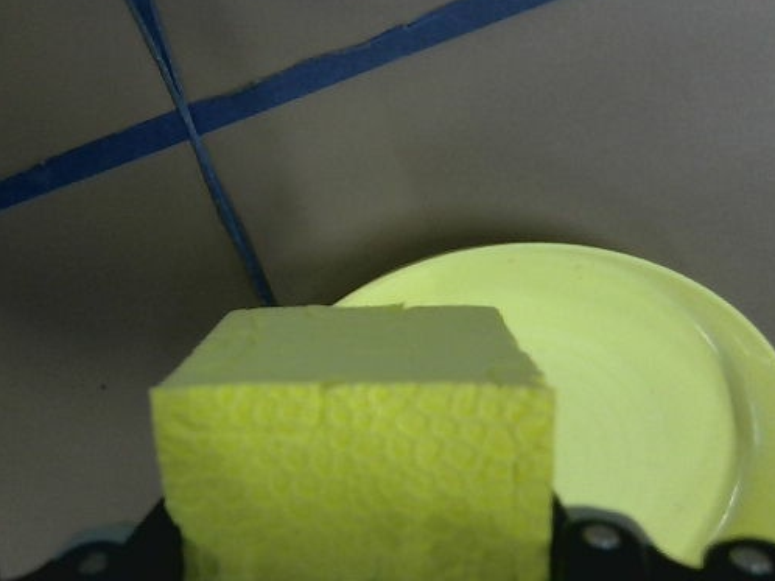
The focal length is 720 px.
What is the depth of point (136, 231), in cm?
23.8
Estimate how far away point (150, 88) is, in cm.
22.5
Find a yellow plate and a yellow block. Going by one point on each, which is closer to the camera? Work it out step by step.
Yellow plate: at (646, 365), depth: about 24.4 cm
Yellow block: at (350, 458), depth: about 11.9 cm
Comparison: 11.9 < 24.4
Answer: yellow block
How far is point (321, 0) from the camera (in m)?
0.213
